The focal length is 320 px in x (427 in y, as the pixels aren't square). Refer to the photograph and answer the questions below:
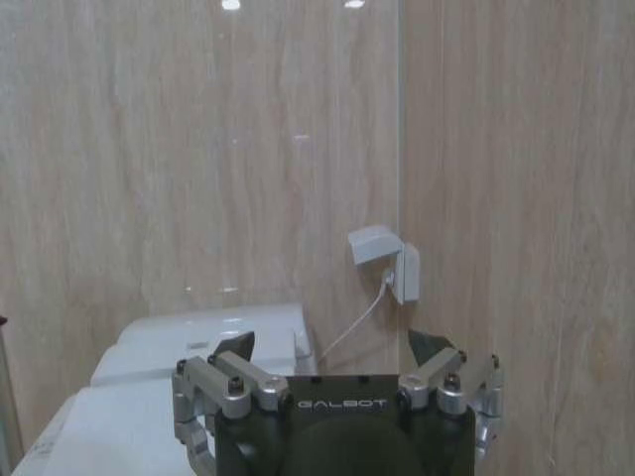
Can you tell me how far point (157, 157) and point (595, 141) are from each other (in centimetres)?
84.2

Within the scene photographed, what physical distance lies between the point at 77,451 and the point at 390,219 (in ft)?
2.41

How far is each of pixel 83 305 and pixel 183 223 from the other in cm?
31.3

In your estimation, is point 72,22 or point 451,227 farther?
point 72,22

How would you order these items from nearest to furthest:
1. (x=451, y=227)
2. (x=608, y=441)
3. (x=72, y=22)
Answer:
1. (x=608, y=441)
2. (x=451, y=227)
3. (x=72, y=22)

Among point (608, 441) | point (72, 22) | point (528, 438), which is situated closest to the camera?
point (608, 441)

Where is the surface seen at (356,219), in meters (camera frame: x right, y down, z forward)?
(0.097, -0.054, 0.864)

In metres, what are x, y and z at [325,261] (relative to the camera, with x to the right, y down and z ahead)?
(0.014, 0.031, 0.873)

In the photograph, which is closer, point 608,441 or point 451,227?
point 608,441

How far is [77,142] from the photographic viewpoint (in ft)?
2.57

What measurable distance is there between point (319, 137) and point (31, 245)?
76.4 cm

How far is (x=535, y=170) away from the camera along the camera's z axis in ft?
1.26

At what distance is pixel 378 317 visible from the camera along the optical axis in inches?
35.50

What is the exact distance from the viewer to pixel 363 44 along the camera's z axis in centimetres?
80.6

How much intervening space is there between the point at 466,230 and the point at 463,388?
0.44m

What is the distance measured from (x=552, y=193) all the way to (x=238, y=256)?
0.69 meters

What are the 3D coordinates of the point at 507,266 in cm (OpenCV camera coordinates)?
(25.8, 2.1, 44.0)

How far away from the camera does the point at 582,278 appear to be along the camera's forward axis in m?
0.33

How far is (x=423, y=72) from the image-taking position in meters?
0.68

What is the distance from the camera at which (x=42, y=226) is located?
2.640 ft

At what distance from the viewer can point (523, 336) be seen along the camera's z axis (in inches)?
16.29

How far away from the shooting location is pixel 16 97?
76.7 cm
